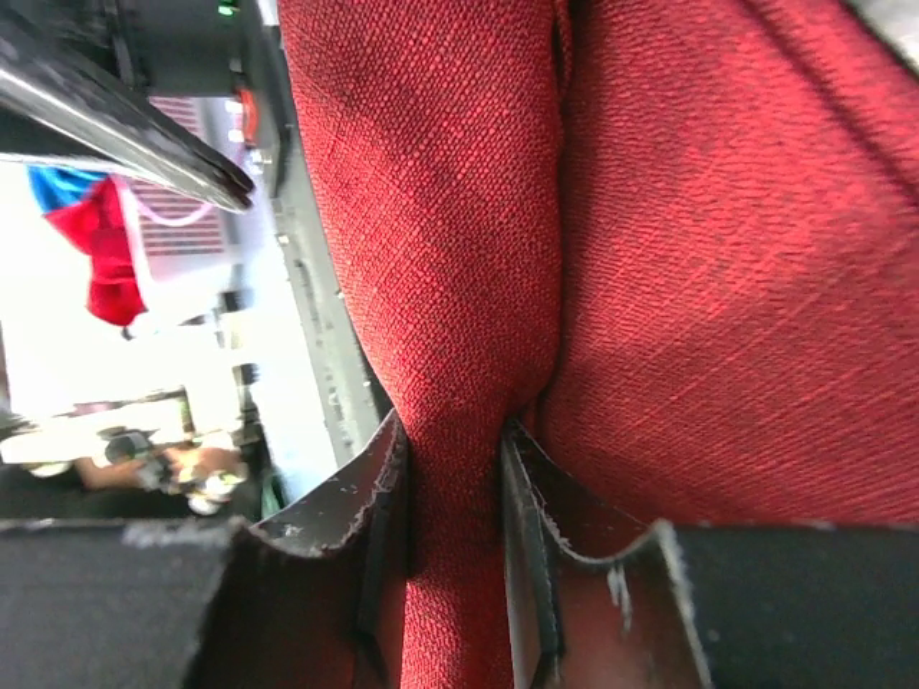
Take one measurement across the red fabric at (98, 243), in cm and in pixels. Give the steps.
Physical size ≈ 13.9 cm
Edges: (80, 202), (133, 317)
Size in the image = √((133 - 80)² + (317 - 202)²) = 127 px
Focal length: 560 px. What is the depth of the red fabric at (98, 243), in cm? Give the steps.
Distance = focal length × physical size / size in the image = 560 × 13.9 / 127 = 61.3 cm
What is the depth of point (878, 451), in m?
0.073
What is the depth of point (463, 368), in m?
0.114
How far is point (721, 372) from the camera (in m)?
0.092
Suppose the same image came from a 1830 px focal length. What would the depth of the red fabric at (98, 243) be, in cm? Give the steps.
Distance = focal length × physical size / size in the image = 1830 × 13.9 / 127 = 200.3 cm
